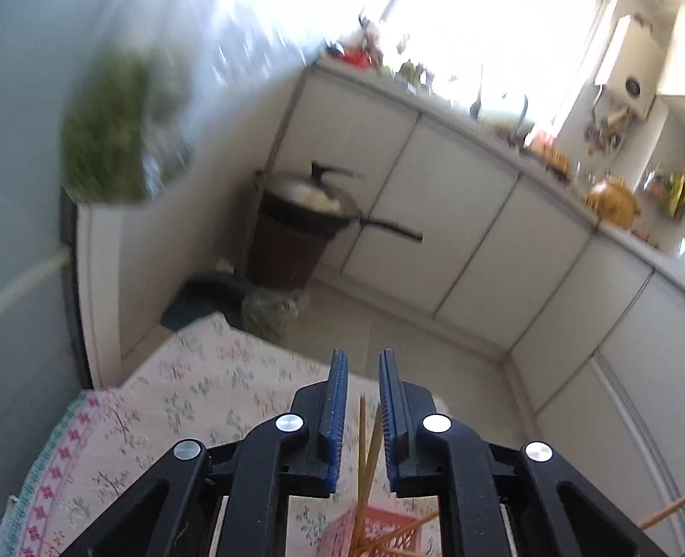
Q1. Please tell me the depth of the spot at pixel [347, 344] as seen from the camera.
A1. 108.1 centimetres

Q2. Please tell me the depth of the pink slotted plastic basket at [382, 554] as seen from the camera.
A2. 24.4 centimetres

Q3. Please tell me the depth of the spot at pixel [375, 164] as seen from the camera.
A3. 107.6 centimetres

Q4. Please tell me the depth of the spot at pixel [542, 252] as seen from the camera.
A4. 109.8 centimetres

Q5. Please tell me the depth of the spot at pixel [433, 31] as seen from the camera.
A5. 132.3 centimetres

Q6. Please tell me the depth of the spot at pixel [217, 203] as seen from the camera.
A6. 86.5 centimetres

